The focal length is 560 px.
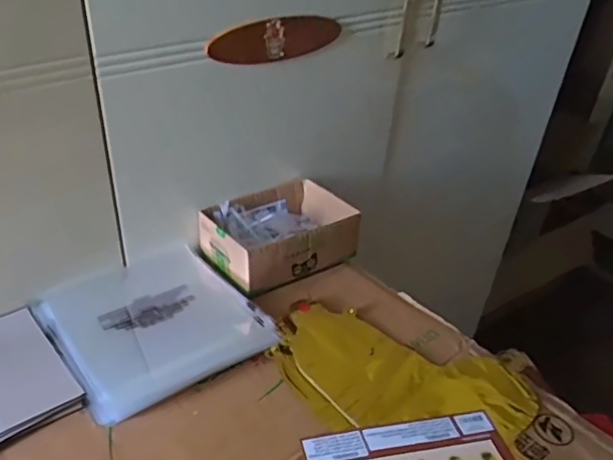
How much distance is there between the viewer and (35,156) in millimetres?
668

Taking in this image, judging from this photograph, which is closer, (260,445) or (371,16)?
(260,445)

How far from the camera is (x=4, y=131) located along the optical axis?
2.112ft

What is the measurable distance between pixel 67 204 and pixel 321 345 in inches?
14.51

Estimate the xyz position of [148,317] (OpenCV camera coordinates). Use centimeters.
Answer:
(-18.6, 10.3, 64.1)

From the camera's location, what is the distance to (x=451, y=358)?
643 mm

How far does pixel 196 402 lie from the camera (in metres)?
0.559

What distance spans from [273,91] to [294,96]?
0.111 feet

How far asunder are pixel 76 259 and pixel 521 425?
1.854 ft

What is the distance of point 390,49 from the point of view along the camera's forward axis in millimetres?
849

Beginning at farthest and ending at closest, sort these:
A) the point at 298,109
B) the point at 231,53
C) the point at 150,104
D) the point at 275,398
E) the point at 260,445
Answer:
the point at 298,109
the point at 150,104
the point at 231,53
the point at 275,398
the point at 260,445

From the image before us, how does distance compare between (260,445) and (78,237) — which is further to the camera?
(78,237)

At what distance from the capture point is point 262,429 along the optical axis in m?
0.536

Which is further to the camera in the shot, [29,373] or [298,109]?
[298,109]

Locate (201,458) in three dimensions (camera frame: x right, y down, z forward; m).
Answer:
(-0.099, 0.214, 0.501)

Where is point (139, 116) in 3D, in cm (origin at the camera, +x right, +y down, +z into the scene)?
(-22.6, -15.2, 75.5)

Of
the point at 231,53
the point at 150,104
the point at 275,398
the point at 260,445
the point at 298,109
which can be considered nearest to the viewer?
the point at 260,445

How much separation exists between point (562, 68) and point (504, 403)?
2.666ft

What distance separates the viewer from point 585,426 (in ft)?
1.946

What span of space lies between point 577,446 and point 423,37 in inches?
23.96

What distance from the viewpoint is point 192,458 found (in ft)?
1.642

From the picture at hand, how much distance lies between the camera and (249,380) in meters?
0.594

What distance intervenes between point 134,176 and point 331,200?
10.90 inches
